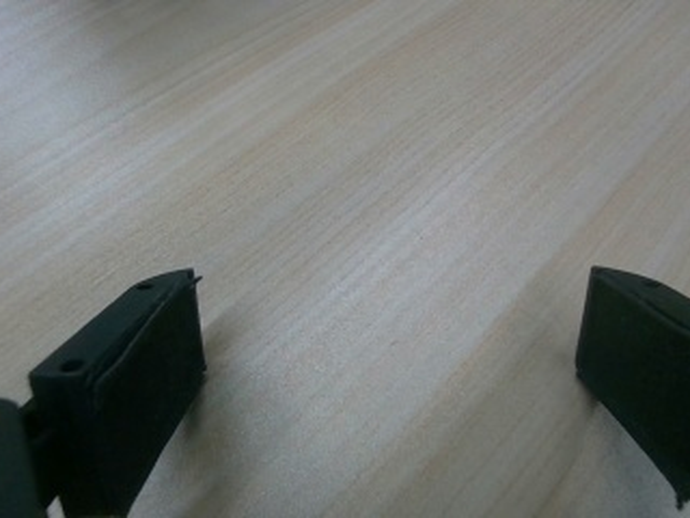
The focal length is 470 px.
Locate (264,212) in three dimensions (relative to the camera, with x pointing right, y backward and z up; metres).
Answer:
(-0.021, -0.123, 0.012)

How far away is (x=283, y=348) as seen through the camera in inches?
4.16

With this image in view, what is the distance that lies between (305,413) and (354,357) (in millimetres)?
16

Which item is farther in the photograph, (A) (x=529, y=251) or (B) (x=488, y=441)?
(A) (x=529, y=251)

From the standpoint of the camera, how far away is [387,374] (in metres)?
0.103

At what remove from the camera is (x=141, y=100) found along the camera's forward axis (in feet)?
0.472

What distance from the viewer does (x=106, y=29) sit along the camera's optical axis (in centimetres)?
16.1

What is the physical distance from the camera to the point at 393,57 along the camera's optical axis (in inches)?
6.01

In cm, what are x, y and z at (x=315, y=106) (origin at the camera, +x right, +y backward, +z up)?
(-0.9, -14.2, 4.6)

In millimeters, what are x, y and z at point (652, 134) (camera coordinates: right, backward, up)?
(91, -136, 37)

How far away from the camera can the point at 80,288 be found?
0.113m

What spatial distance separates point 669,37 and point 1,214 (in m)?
0.214

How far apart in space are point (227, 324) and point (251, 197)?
0.036 meters

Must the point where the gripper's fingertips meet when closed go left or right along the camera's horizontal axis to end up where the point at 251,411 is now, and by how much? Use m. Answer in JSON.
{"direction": "left", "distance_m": 0.031}

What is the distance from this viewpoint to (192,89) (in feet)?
0.478

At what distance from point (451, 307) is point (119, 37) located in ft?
0.464

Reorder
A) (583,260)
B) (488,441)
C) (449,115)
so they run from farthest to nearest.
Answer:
(449,115) > (583,260) > (488,441)

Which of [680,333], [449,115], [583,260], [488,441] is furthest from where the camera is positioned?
[449,115]

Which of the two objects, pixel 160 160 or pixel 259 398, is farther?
pixel 160 160

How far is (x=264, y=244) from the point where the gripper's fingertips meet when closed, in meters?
0.034

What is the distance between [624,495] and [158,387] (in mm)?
90

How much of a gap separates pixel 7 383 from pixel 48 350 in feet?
0.033

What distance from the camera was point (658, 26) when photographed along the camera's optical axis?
160 millimetres

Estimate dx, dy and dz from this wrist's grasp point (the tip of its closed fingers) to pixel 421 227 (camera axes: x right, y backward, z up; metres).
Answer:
(0.008, -0.008, 0.016)

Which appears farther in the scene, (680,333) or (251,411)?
(251,411)

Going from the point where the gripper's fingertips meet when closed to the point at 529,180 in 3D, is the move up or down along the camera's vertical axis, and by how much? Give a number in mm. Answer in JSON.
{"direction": "up", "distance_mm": 29}

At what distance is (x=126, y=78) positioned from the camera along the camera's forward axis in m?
0.148
